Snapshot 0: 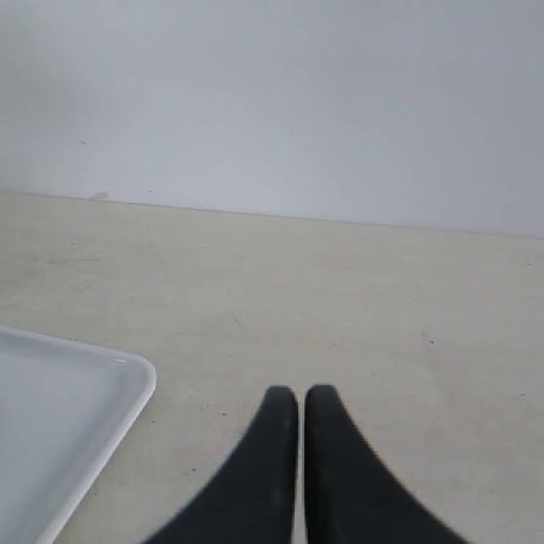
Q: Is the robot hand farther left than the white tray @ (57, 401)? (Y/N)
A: N
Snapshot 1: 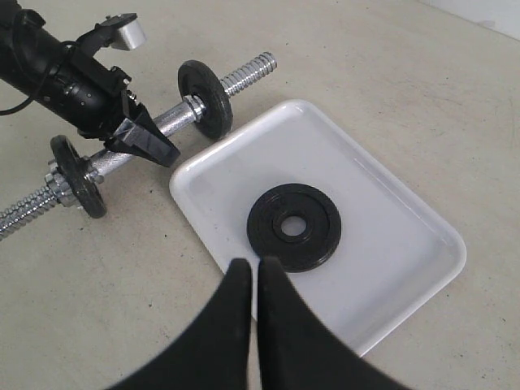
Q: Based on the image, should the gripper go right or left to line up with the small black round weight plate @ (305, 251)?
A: right
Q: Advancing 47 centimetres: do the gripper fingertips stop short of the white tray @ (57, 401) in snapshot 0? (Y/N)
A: N
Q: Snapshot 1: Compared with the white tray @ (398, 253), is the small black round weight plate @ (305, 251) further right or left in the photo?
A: left
